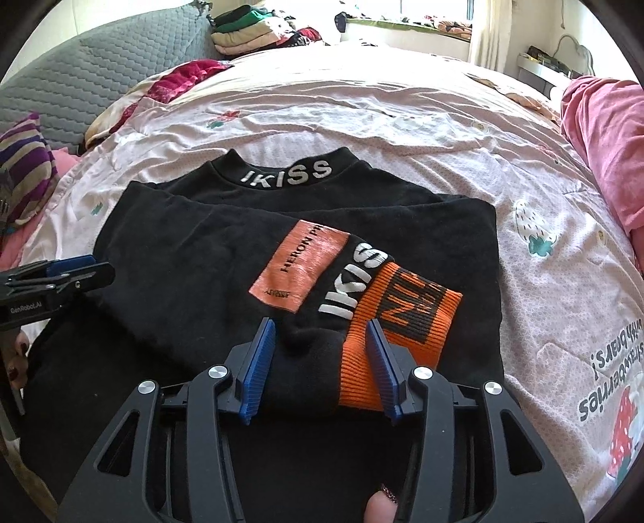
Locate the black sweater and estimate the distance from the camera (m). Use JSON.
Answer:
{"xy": [209, 257], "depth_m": 0.166}

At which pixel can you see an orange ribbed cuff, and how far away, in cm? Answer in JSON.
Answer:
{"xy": [398, 326], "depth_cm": 12.3}

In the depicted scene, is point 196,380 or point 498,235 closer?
point 196,380

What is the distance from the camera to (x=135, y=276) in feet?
0.505

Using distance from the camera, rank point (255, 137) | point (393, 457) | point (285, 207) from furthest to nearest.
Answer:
1. point (255, 137)
2. point (285, 207)
3. point (393, 457)

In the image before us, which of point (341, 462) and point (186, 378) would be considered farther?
point (186, 378)

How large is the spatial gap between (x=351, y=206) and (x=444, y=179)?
11.0 centimetres

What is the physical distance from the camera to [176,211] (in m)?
0.203

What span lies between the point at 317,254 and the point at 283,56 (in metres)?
1.172

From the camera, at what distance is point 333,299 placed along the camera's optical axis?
5.40 inches

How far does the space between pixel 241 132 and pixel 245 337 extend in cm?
31.7

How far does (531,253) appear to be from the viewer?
15.6 cm

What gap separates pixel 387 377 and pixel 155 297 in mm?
152

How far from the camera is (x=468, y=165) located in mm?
228

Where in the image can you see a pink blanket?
(604, 141)

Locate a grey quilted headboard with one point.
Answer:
[81, 88]

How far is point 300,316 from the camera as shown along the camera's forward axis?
0.436 ft

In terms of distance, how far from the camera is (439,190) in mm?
212

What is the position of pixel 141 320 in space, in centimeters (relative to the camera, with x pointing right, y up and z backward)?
(-11.7, -3.7, -12.9)

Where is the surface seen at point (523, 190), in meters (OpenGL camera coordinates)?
(0.236, 0.086, -0.204)

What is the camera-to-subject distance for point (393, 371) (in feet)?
0.260
